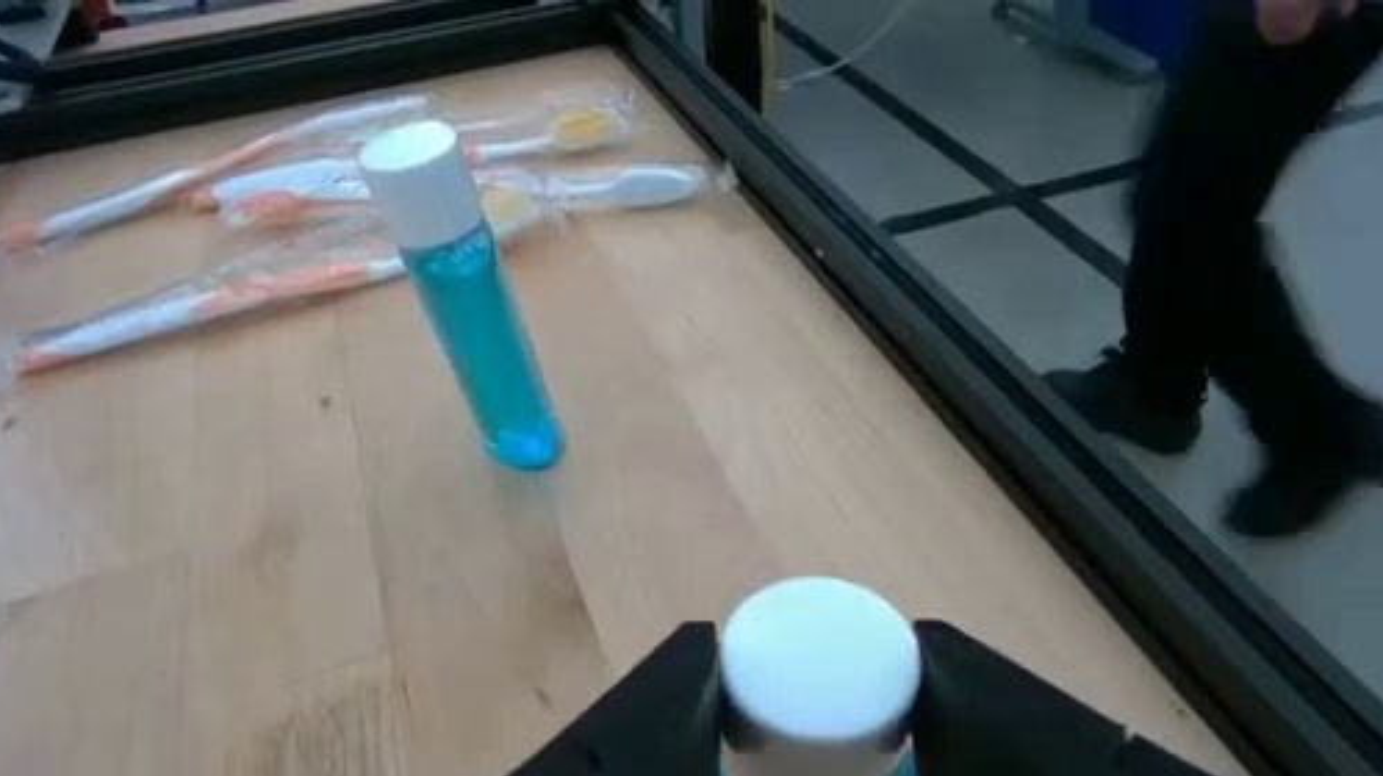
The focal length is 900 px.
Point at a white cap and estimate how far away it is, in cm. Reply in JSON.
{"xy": [816, 638], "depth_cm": 9.7}
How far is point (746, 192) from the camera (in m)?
0.349
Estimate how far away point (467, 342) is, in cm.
22.3
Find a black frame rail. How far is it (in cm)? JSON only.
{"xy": [1326, 746], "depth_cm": 16.4}
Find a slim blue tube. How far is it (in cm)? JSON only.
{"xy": [458, 272], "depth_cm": 20.9}
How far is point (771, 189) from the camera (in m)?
0.331
